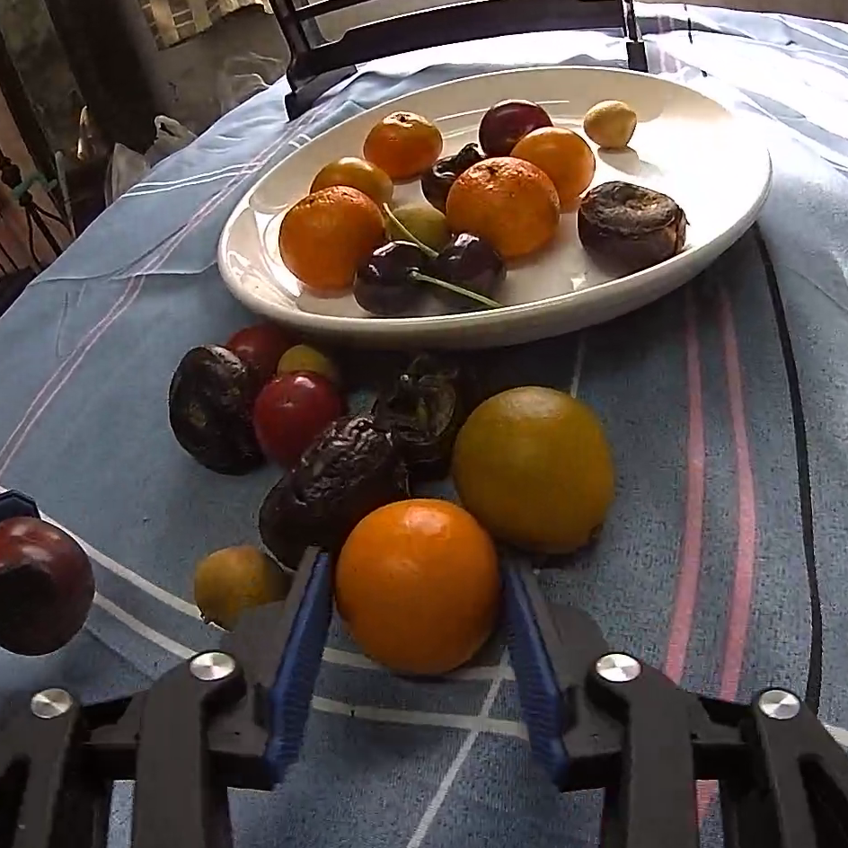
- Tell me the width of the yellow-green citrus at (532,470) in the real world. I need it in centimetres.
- 3.8 cm
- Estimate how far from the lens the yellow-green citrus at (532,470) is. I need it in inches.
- 4.7 in
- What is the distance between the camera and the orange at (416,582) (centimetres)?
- 11.0 cm
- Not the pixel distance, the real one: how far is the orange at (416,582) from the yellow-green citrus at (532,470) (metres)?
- 0.035 m
